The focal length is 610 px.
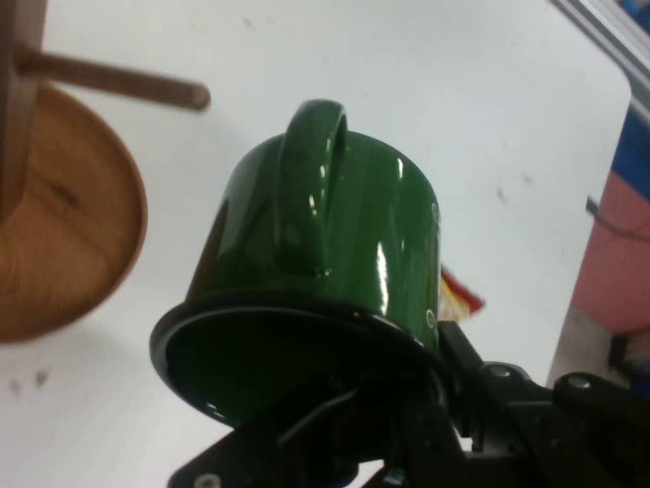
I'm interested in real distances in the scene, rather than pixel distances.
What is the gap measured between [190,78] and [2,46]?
0.742ft

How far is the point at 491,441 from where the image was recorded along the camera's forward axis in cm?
12.6

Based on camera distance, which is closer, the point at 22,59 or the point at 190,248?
the point at 22,59

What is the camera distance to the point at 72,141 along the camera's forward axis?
336mm

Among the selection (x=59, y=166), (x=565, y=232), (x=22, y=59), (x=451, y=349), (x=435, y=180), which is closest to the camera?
(x=451, y=349)

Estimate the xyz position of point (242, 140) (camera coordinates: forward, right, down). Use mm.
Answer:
(404, -55, -68)

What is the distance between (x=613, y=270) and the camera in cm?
128.0

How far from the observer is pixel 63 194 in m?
0.323

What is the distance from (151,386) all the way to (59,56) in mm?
183

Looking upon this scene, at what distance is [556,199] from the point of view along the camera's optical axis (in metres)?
0.541

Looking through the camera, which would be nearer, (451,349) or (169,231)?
(451,349)

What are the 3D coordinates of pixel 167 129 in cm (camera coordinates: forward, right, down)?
(38.0, -9.8, -7.0)

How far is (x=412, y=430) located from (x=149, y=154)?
0.301m

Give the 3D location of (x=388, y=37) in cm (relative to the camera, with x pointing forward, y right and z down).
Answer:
(51.2, 5.2, -17.1)

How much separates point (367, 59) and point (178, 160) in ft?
0.632

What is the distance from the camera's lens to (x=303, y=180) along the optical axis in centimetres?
13.1

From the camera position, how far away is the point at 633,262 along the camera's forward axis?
1240 mm

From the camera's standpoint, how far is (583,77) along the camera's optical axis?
2.082 feet

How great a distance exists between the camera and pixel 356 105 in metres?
0.466

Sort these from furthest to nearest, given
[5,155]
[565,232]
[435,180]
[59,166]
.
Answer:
[565,232]
[435,180]
[59,166]
[5,155]

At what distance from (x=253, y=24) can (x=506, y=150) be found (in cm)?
23.8

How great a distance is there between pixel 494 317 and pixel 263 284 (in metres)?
0.354

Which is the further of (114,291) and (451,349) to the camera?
(114,291)
